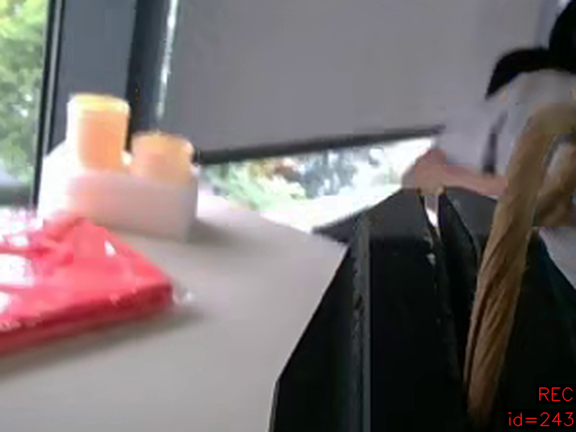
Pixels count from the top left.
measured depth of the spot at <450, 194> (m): 0.088
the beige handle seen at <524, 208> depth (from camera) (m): 0.067
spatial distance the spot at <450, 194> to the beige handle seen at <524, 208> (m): 0.021
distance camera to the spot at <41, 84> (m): 1.115
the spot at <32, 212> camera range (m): 0.686
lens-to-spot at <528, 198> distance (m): 0.067
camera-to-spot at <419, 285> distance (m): 0.071
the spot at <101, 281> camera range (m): 0.586
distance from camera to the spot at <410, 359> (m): 0.064
